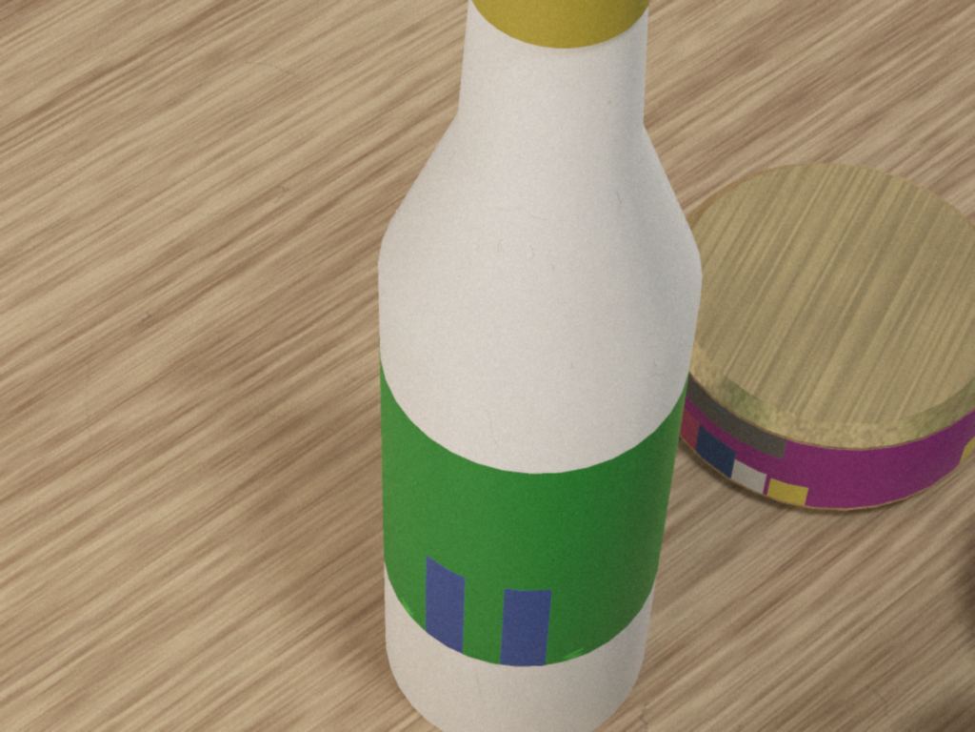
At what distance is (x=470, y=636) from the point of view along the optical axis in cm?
51.0

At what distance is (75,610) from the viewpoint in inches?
22.32

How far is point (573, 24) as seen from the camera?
0.379 meters

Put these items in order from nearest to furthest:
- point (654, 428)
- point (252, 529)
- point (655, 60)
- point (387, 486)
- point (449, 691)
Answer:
point (654, 428)
point (387, 486)
point (449, 691)
point (252, 529)
point (655, 60)

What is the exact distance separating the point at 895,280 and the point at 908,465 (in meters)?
0.045

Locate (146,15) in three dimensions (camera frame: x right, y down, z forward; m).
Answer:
(-0.094, -0.096, 0.675)

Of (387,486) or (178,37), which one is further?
(178,37)

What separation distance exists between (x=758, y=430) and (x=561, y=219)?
0.537 feet

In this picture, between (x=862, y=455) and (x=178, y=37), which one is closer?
(x=862, y=455)

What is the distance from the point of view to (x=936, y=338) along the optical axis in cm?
57.4

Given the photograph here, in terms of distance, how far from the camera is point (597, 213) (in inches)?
16.37

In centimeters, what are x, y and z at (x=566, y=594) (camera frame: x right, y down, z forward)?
(1.6, 4.6, 49.3)

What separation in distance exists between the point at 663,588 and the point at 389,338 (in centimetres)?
14.7

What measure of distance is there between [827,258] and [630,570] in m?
0.121

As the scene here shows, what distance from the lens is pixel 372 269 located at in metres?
0.626

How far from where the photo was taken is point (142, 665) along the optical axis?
0.559 meters

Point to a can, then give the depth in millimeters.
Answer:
(832, 336), 574 millimeters

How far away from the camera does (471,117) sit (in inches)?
16.05
